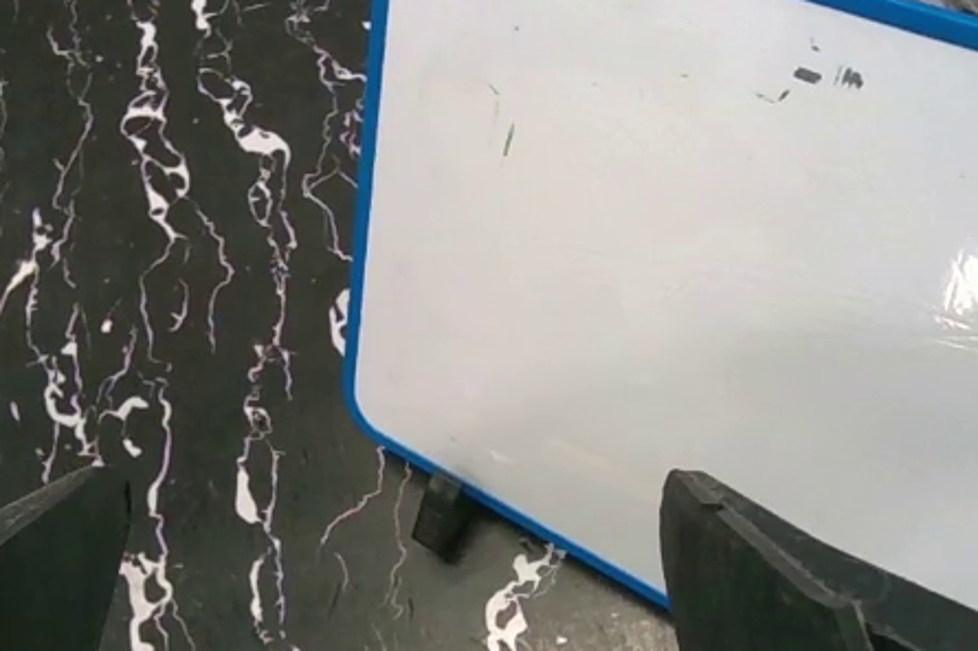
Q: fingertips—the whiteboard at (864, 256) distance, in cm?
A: 16.1 centimeters
